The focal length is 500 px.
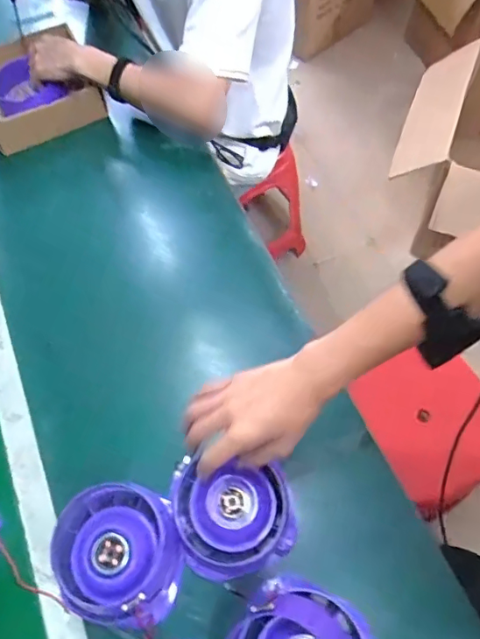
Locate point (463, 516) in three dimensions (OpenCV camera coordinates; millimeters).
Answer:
(522, 461, 1190)

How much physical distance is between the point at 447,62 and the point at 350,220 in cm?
50.2

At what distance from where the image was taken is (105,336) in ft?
2.470

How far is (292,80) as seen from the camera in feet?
5.780

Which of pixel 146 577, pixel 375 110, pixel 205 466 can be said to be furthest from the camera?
pixel 375 110

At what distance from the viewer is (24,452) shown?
2.088 feet

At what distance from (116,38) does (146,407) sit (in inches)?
28.88

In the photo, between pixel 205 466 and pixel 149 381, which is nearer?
pixel 205 466

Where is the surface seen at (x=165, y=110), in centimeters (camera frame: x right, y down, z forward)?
(-11.8, -33.4, 78.5)

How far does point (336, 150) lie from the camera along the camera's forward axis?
1733mm

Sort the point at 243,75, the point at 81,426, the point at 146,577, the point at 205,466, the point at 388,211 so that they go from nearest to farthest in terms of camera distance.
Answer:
the point at 205,466
the point at 146,577
the point at 81,426
the point at 243,75
the point at 388,211

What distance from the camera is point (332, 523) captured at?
0.623m

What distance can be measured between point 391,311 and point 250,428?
0.162 meters

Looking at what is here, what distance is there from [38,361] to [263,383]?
1.269 ft

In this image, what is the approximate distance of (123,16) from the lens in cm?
102.2

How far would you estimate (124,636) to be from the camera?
555 mm

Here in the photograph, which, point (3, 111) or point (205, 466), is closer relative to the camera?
point (205, 466)

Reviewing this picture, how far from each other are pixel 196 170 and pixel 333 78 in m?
1.269

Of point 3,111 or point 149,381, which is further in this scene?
point 3,111

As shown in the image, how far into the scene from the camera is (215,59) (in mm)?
784

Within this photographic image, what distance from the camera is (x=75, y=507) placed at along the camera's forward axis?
1.793 ft

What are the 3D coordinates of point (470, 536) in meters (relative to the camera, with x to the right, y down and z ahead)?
(0.525, 0.493, 1.162)

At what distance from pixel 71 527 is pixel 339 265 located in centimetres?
123.6
